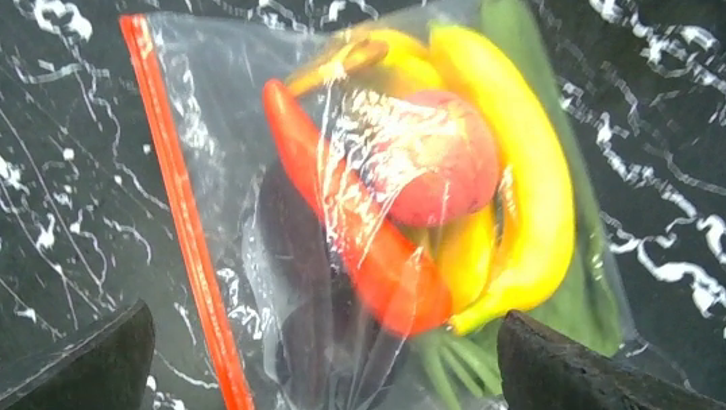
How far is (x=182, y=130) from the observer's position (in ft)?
1.002

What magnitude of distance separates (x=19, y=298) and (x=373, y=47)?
250mm

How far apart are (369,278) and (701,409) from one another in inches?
8.02

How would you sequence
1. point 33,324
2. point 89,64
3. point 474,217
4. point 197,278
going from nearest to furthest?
point 197,278, point 474,217, point 33,324, point 89,64

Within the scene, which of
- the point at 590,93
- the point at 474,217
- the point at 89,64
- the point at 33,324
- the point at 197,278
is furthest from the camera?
the point at 590,93

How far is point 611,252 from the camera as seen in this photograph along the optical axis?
1.292 ft

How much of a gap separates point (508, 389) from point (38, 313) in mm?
299

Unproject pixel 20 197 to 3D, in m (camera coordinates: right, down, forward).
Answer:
(-0.212, -0.005, 0.349)

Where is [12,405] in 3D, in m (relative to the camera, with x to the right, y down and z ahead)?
(-0.052, 0.030, 0.081)

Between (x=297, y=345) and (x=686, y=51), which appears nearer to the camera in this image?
(x=297, y=345)

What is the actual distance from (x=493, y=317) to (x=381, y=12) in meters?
0.240

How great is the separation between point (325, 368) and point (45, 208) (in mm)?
204

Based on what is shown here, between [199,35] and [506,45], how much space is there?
16.9 cm

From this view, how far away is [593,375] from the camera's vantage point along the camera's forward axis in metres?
0.097

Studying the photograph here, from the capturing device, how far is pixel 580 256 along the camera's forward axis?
316 millimetres

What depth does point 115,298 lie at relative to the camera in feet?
1.115

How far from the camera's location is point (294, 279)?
0.985 feet

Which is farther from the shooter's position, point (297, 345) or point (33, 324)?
point (33, 324)

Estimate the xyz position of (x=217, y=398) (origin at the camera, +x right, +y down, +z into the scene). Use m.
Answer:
(-0.085, 0.114, 0.331)

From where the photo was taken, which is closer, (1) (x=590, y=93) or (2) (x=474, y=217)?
(2) (x=474, y=217)

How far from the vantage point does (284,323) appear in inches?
11.88

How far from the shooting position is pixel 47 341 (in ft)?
1.071

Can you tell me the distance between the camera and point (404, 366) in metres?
0.287
